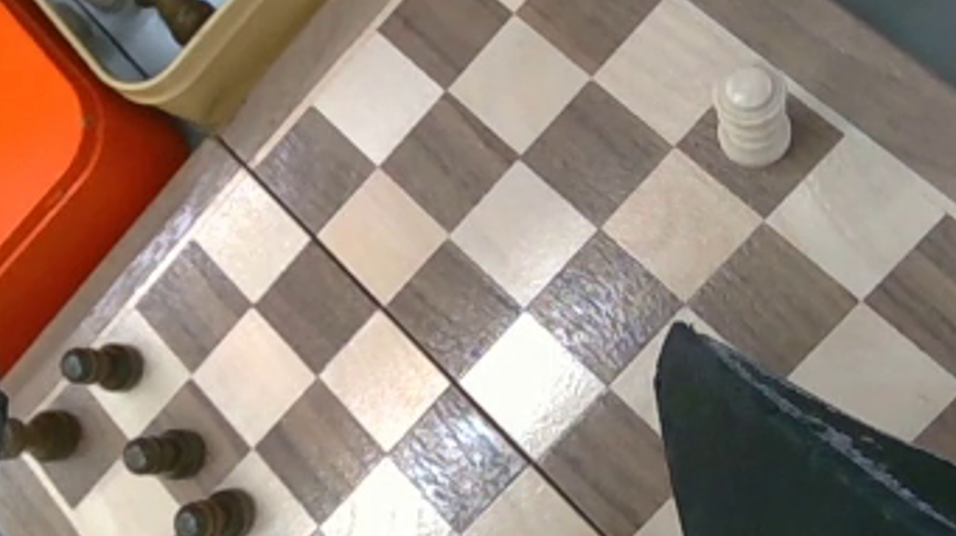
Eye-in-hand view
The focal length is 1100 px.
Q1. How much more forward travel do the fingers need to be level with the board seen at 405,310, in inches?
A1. 4.0 in

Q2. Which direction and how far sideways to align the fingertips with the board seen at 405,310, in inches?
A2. right 0.7 in

